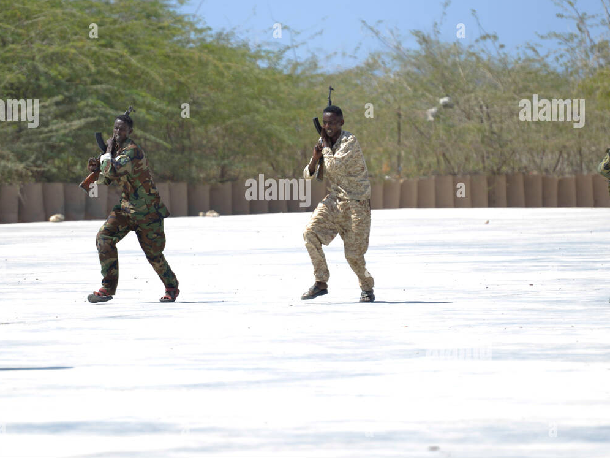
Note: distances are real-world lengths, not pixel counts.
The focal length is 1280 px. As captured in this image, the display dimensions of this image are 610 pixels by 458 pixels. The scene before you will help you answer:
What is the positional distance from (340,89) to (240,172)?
915cm

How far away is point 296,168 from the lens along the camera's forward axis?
171 feet

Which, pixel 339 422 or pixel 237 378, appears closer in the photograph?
pixel 339 422

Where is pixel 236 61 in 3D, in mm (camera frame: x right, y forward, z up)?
(-2727, 50872, 6703)

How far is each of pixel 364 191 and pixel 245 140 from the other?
123ft

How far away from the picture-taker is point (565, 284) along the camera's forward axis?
566 inches

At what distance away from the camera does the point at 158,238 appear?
40.2ft

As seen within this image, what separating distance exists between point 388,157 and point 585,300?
133 feet

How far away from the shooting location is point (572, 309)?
461 inches

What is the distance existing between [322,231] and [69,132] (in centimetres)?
2961

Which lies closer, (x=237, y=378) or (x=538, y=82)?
(x=237, y=378)

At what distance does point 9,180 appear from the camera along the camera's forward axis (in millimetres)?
39088

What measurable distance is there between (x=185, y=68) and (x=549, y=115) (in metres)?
14.2

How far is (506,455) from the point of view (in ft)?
18.7

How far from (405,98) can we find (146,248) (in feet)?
138

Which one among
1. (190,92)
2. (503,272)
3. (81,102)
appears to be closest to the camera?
(503,272)

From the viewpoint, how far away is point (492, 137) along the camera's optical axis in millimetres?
50642

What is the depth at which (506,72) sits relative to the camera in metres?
53.2

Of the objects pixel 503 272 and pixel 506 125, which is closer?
pixel 503 272

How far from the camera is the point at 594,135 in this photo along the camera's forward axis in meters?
50.7

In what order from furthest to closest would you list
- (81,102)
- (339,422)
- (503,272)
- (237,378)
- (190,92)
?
1. (190,92)
2. (81,102)
3. (503,272)
4. (237,378)
5. (339,422)

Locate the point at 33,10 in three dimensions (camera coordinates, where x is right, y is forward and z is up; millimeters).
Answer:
(-8906, 41611, 7170)

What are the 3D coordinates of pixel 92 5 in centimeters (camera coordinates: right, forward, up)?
(-745, 4448, 783)
